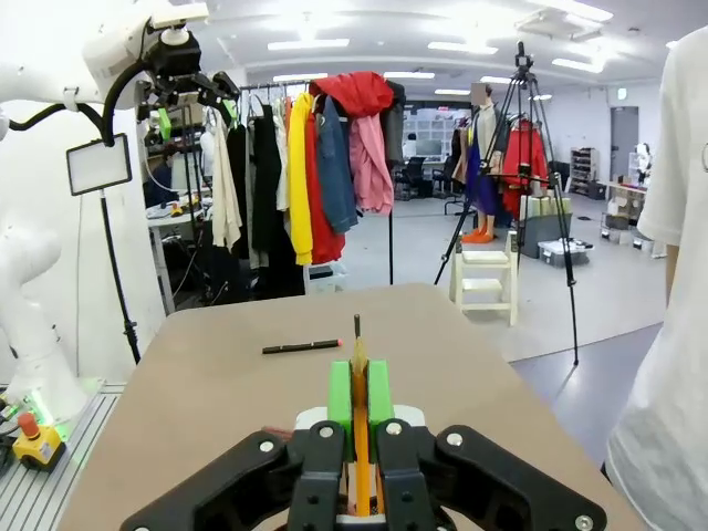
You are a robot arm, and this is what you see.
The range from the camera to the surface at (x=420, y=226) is 555 cm.
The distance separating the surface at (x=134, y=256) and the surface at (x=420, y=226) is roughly 439 cm.
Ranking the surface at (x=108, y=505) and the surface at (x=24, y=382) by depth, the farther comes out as the surface at (x=24, y=382).
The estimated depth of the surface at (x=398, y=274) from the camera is 374 cm.
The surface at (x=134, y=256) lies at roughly 167 cm from the camera.
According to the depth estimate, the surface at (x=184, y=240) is 348 cm from the camera.
